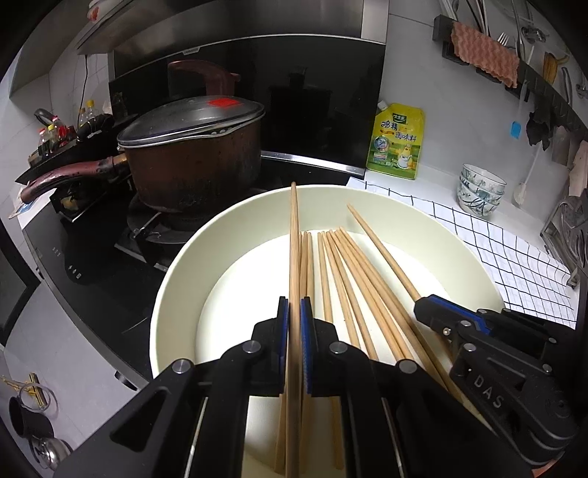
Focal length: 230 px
### 3 inches — is the lidded brown saucepan at [191, 161] closer than that to the camera?
No

### Need depth of the spot at [200, 256] from the camera. I need it in inches. Tell me briefly.
Measured from the camera, the spot at [200, 256] is 7.0 inches away.

### Distance of the spot at [319, 343] relative to the spot at [204, 334]? I need it in inches. Tell me briefly.
As the crow flies, the spot at [204, 334] to the spot at [319, 343] is 5.0 inches.

### i need the depth for the spot at [161, 234]
I need it in inches. Tell me briefly.
Looking through the camera, the spot at [161, 234] is about 9.1 inches away.

### Quick one: depth of the spot at [319, 343]? I need it in inches. Tell me briefly.
The camera is separated from the spot at [319, 343] by 3.3 inches.

### How far does the spot at [320, 310] lie from the point of view of this shot? I need it in inches. Tell me briefly.
From the viewpoint of this photo, the spot at [320, 310] is 7.5 inches away.

### From the camera, how far is the spot at [233, 104]? I need it in inches. Tell me briefly.
The spot at [233, 104] has a depth from the camera of 8.1 inches.

